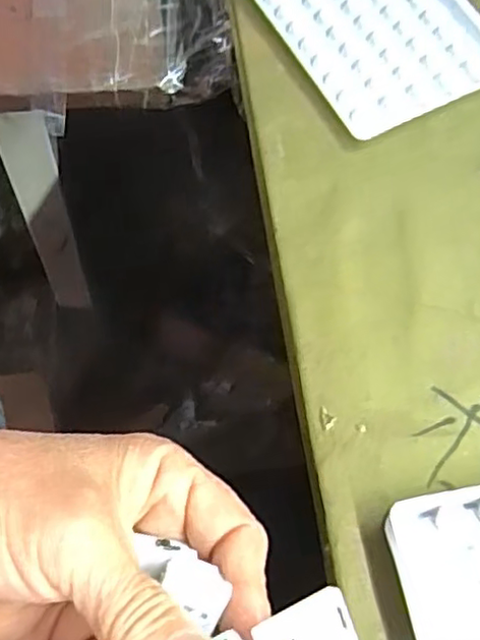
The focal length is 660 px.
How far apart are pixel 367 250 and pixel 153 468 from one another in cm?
13.5

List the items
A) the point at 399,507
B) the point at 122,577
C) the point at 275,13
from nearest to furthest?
1. the point at 122,577
2. the point at 399,507
3. the point at 275,13

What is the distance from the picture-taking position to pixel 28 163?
50.9cm

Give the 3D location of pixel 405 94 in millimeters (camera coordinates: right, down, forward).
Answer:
(77, -106, 318)

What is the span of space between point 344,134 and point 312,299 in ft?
0.274

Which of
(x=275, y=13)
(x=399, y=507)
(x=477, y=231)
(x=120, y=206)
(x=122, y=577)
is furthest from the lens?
(x=120, y=206)

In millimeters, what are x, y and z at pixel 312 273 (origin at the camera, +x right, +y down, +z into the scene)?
(30, -20, 282)

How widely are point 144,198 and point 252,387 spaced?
12.12 inches

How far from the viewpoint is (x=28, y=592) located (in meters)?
0.173

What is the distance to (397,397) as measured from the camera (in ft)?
0.868

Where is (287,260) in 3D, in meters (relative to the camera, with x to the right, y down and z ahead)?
(0.020, -0.025, 0.284)

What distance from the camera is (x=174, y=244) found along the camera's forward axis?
90.8 cm

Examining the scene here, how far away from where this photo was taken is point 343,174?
0.299m

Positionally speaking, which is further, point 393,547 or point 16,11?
point 16,11

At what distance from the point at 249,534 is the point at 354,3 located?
26.7 centimetres

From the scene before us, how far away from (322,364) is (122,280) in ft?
2.236

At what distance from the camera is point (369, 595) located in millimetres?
235

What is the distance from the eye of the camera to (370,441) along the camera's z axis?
258 mm

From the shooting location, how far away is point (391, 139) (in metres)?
0.307

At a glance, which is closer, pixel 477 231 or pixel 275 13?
pixel 477 231

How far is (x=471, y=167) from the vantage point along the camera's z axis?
0.997 ft

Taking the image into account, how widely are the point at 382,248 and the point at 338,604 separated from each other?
151 millimetres

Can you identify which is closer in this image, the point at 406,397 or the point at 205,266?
the point at 406,397
